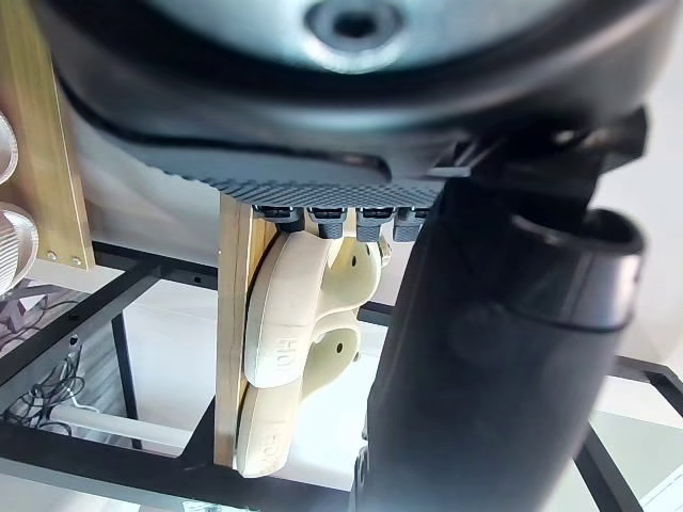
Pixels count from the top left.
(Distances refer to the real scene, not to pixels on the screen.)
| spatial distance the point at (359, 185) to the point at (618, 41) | 4.0 cm |
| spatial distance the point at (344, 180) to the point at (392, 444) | 5.0 cm |
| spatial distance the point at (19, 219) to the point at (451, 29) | 51.1 cm |
